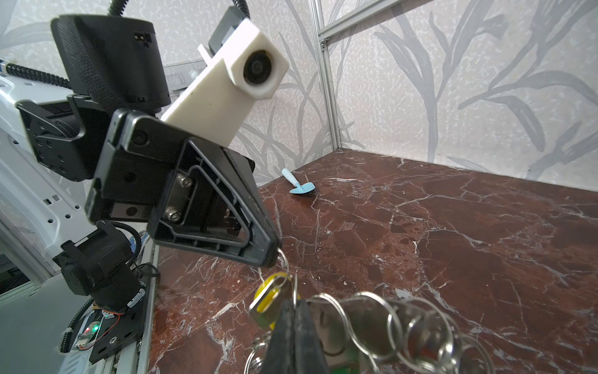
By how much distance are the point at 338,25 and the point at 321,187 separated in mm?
498

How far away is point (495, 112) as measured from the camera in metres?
0.452

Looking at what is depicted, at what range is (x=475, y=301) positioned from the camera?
0.839 feet

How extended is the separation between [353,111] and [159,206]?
78.5 centimetres

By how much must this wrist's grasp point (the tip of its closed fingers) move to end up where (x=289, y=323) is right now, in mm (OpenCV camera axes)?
(1, -5, -18)

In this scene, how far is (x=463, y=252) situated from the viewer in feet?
1.036

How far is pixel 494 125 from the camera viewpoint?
0.462 metres

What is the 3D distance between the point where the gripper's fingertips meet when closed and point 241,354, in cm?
24.3

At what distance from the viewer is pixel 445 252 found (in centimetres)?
32.4

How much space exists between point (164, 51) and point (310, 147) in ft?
1.862

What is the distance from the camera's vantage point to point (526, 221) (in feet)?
1.091

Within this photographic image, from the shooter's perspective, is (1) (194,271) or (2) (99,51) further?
(1) (194,271)

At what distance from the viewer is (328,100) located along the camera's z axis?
844 mm

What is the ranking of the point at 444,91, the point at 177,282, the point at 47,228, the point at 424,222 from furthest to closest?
the point at 444,91
the point at 177,282
the point at 424,222
the point at 47,228

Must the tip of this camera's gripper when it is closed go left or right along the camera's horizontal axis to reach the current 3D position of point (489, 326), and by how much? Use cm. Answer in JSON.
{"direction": "right", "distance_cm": 21.9}

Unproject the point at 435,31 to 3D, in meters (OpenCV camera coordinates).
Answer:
(0.336, -0.343, 0.489)

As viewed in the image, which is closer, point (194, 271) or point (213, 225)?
point (213, 225)

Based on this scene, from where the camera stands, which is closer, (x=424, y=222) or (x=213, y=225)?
(x=213, y=225)

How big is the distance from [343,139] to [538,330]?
0.763 metres

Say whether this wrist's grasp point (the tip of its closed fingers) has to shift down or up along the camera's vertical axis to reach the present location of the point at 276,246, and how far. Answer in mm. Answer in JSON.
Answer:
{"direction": "up", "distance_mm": 24}

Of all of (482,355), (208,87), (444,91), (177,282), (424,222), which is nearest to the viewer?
(208,87)

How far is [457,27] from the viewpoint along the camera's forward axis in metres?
0.455

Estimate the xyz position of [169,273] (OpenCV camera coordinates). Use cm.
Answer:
(-26.4, 17.3, 45.8)

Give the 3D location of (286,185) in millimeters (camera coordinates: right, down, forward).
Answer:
(-15, -8, 689)

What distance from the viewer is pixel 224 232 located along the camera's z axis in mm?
150

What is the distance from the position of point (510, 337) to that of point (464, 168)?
434 mm

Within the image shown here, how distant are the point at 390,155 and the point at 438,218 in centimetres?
38.3
